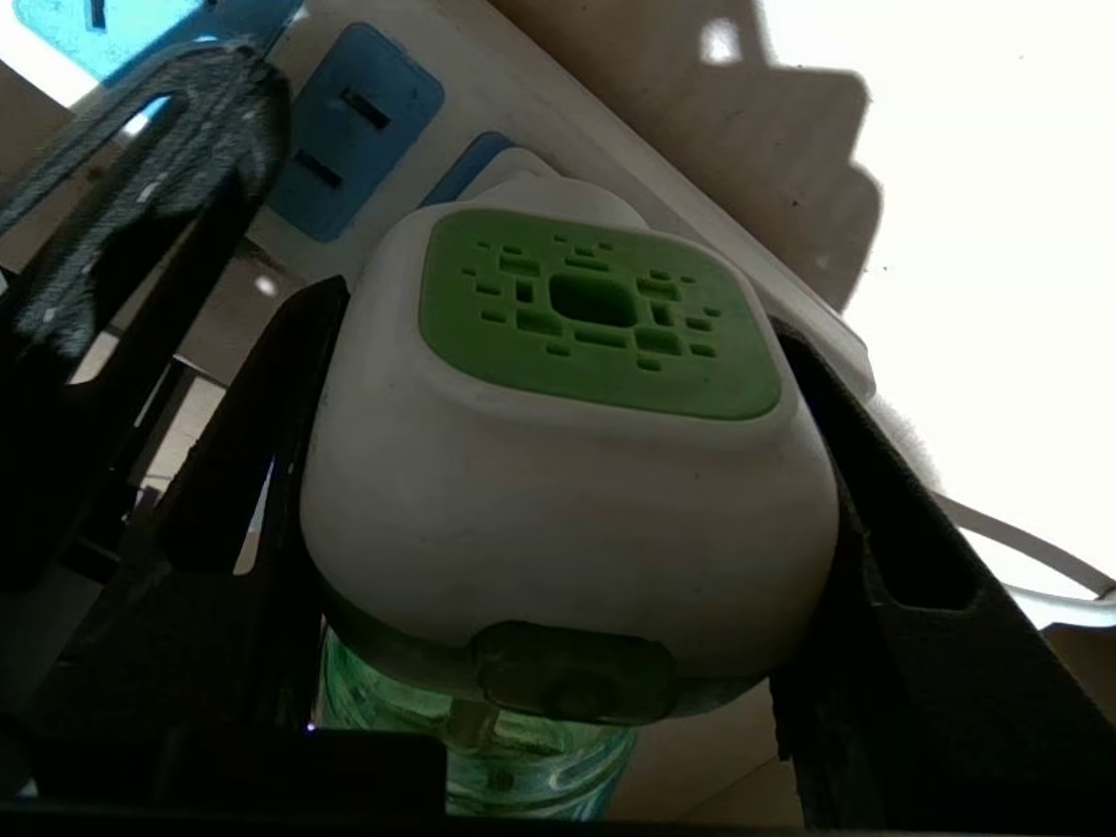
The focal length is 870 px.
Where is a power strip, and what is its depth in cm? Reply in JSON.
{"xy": [411, 96], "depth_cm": 13.4}
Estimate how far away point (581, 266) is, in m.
0.093
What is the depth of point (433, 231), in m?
0.093
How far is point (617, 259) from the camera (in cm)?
9.3
